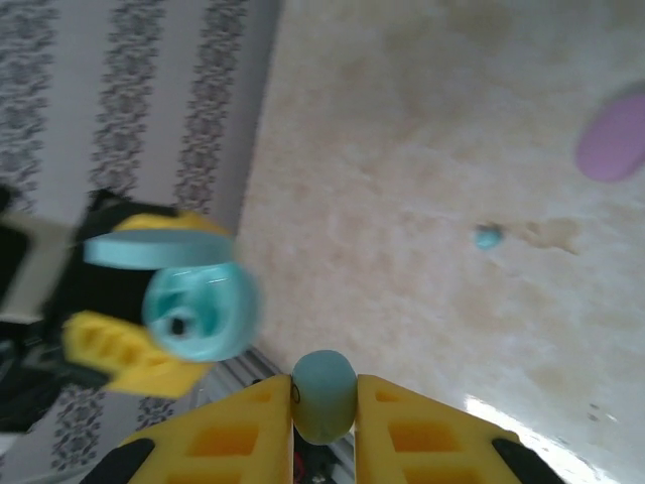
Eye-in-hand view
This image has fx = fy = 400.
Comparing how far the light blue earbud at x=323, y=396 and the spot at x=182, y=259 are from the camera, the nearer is the light blue earbud at x=323, y=396.
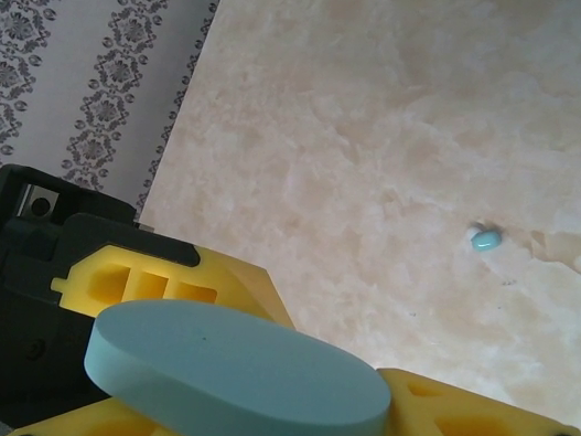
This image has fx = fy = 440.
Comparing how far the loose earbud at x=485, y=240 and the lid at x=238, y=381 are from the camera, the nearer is the lid.
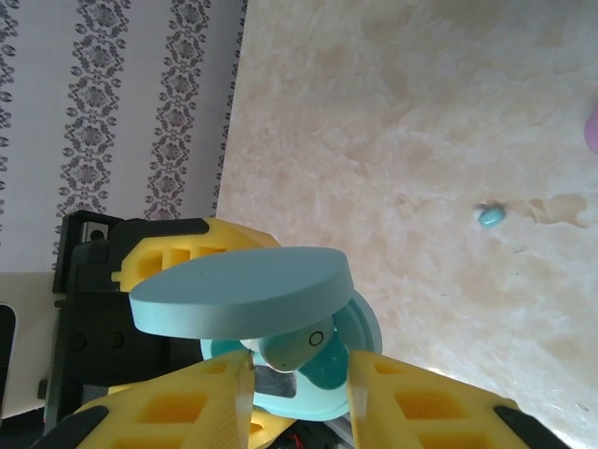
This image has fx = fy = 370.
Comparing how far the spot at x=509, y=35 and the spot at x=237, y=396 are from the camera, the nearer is the spot at x=237, y=396.
